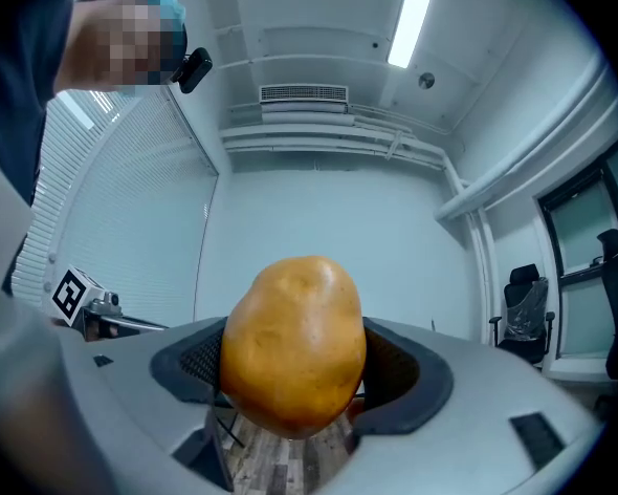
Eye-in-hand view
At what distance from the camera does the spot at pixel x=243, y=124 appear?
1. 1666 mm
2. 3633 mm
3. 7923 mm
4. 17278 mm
1
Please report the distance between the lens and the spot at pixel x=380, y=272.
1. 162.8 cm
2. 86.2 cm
1
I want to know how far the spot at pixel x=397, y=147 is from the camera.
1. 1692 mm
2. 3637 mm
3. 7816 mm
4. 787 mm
1
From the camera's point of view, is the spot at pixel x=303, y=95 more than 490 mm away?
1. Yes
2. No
1
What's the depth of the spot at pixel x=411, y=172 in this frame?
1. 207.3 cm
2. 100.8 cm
1
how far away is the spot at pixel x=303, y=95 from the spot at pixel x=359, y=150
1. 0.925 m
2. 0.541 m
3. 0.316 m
1
